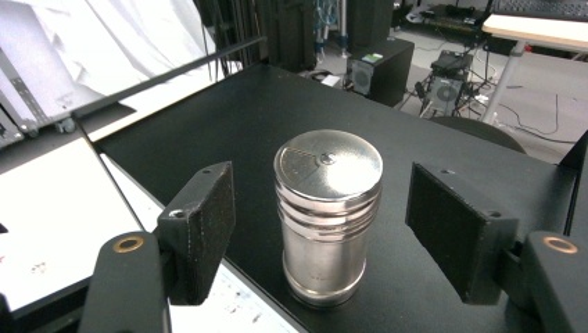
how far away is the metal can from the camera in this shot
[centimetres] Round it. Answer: I'd say 11 cm.
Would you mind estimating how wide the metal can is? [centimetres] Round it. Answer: My estimate is 4 cm.
